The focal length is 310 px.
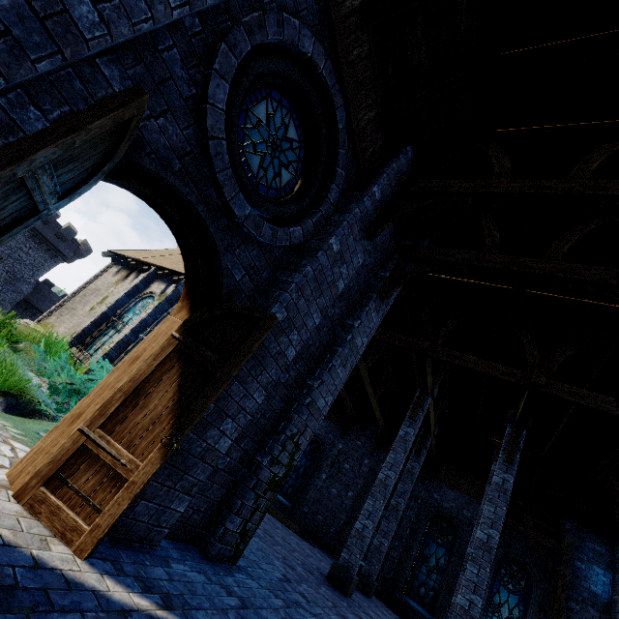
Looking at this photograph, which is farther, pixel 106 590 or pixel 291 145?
pixel 291 145

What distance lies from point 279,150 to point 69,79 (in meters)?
2.47

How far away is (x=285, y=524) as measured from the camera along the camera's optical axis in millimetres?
14125

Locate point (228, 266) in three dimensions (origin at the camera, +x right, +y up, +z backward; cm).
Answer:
(-99, 53, -380)

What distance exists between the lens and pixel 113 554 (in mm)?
2840

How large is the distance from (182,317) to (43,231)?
145ft

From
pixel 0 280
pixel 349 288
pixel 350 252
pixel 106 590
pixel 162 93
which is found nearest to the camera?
pixel 106 590

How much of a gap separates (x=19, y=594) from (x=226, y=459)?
2.74 m

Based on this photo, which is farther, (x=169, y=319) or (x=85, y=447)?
(x=169, y=319)

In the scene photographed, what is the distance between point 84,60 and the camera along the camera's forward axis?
7.57 ft

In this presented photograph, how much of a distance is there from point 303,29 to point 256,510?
21.8 ft

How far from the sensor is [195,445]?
11.7 ft

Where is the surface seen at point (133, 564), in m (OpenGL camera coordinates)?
(-1.66, -2.41, -2.92)

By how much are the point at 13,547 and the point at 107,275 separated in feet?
64.2

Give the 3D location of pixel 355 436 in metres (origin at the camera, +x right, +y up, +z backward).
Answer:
(2.85, -7.89, -19.20)

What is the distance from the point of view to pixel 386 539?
1242 cm

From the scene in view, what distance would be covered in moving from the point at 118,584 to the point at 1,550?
0.94 meters

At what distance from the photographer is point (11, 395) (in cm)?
579

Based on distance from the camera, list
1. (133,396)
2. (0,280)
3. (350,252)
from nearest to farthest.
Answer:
(133,396) < (350,252) < (0,280)

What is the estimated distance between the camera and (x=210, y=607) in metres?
3.16

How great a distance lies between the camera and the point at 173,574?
3.27m

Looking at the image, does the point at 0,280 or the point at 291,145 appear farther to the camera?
the point at 0,280

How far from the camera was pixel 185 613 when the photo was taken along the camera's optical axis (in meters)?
2.77
